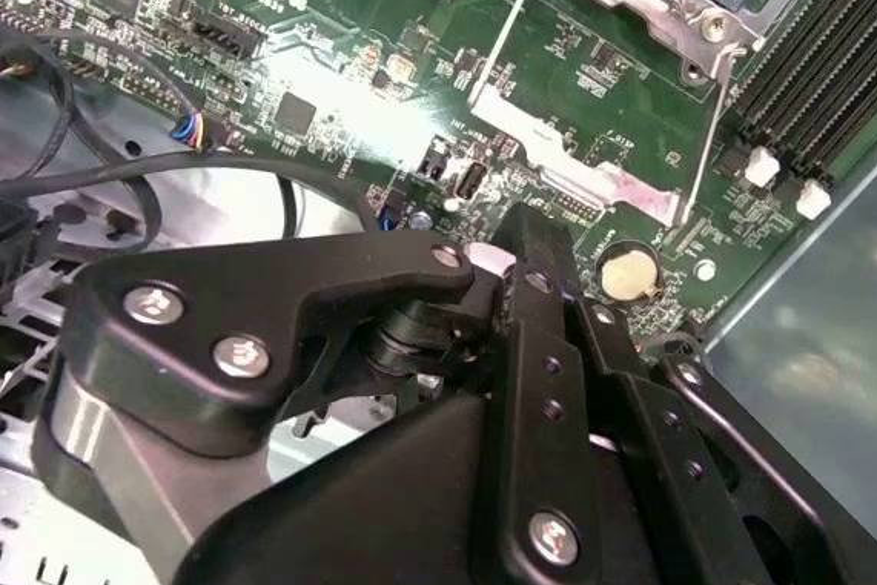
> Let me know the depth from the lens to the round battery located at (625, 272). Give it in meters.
0.212
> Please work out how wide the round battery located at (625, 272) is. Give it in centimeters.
2.3
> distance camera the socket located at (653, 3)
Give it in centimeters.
17.0
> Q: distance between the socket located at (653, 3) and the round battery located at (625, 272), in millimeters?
86
